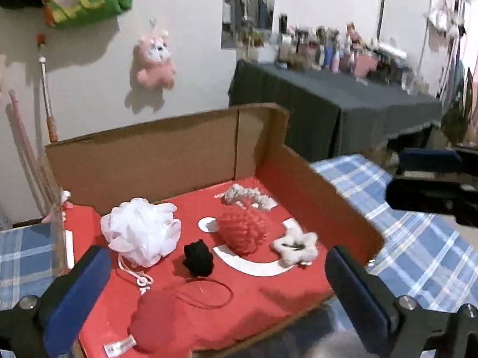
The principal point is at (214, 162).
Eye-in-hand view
pos of the white star plush relative to cam, x right, y down, z forward, in millimeters -> (108, 101, 339)
Using the camera axes x right, y down, z forward, what are the x, y, z coordinates of the black fuzzy tuft in millimeters? -> (-22, 97, 288)
